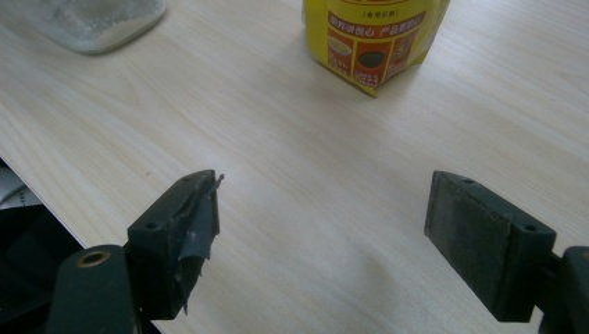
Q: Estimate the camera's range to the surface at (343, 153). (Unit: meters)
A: 0.152 m
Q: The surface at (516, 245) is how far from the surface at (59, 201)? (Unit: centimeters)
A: 16.7 cm
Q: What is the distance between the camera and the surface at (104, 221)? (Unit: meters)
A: 0.129 m
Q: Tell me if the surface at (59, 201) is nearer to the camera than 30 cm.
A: Yes
